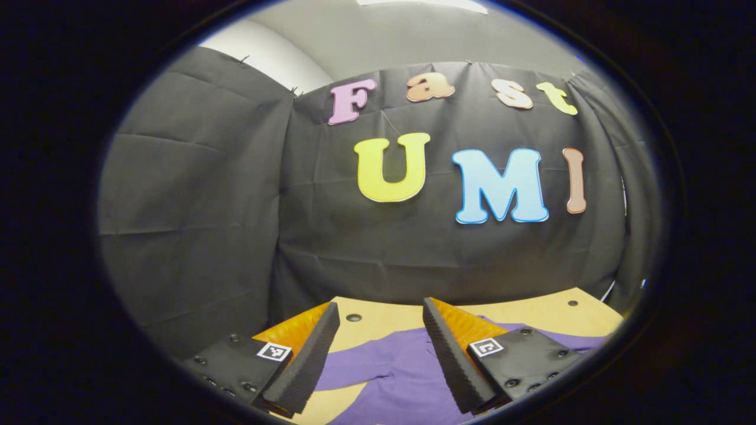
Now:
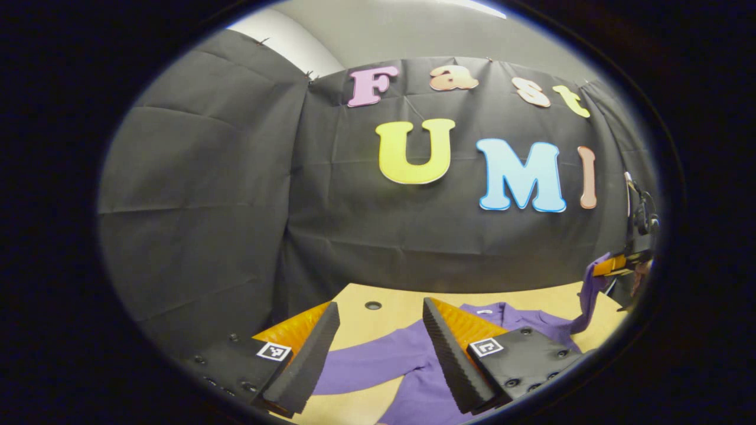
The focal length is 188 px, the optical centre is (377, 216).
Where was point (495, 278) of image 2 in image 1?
[476, 290]
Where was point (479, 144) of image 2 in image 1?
[455, 156]
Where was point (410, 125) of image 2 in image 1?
[386, 141]
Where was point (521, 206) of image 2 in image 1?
[499, 218]
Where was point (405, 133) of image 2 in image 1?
[381, 150]
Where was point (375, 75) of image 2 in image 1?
[354, 90]
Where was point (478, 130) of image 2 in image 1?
[455, 141]
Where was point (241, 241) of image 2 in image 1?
[236, 259]
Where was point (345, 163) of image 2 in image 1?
[327, 182]
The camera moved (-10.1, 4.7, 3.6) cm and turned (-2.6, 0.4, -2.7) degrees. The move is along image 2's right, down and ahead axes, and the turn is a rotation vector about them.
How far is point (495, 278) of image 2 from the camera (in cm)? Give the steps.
Same point in image 1: (476, 290)
Lens distortion: too large to triangulate
Depth ≈ 64.9 cm
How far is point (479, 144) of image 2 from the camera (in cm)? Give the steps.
Same point in image 1: (455, 156)
Lens distortion: too large to triangulate
Depth ≈ 68.9 cm
